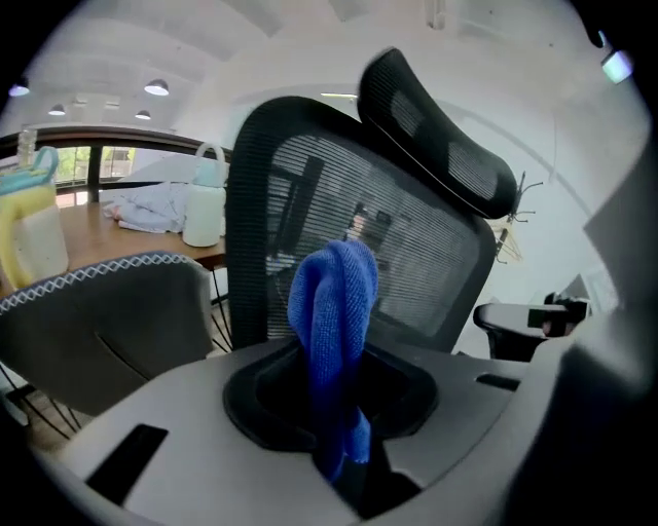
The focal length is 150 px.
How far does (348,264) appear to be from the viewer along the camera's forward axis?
0.079m

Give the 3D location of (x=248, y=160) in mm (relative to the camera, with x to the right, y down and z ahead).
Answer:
(-70, -88, 114)

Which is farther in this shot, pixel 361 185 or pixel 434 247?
pixel 434 247

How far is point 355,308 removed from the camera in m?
0.072

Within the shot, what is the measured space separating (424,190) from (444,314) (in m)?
0.248

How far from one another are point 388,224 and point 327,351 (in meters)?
0.169

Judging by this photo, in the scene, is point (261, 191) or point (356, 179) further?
point (356, 179)

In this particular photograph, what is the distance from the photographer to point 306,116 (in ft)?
0.395

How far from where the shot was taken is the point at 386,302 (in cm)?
21.7

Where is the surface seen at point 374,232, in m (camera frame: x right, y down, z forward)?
(0.058, -0.034, 0.186)

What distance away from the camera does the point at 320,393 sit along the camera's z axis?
7.1cm

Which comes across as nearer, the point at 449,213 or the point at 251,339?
the point at 251,339

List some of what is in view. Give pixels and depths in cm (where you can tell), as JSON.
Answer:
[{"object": "blue cloth", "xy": [334, 318], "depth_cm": 7.0}, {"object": "headrest", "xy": [443, 133]}]

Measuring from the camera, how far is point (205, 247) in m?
0.291

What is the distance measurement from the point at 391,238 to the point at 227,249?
187 millimetres

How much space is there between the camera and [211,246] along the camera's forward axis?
0.304m

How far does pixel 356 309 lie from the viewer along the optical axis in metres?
0.072

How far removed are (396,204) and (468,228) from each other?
0.633 ft
